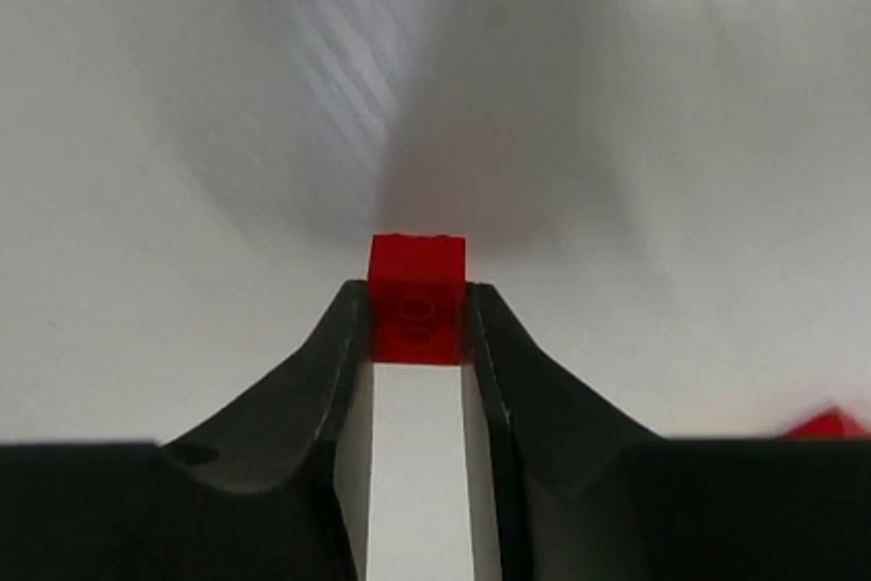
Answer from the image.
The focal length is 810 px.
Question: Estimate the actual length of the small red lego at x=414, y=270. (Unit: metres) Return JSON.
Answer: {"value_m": 0.022}

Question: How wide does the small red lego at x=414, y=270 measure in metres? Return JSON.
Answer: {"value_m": 0.015}

